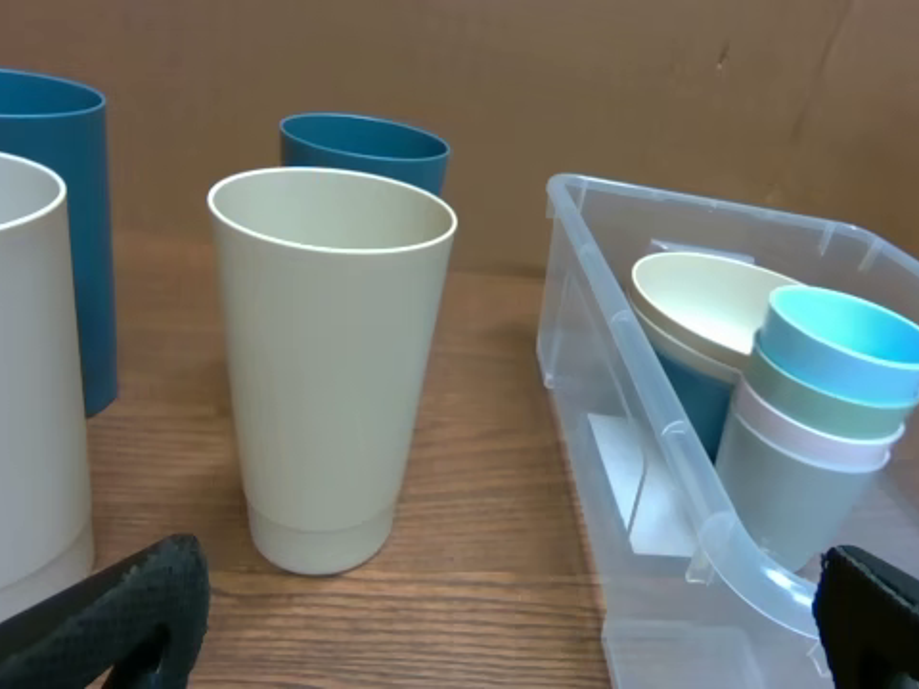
**If you trim the photo inward from its left edge, which gets cut off first, the cream tumbler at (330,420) or the blue cup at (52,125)?**
The blue cup.

**Would it be a mistake to describe the cream tumbler as being to the left of the blue cup in this photo?**
Yes.

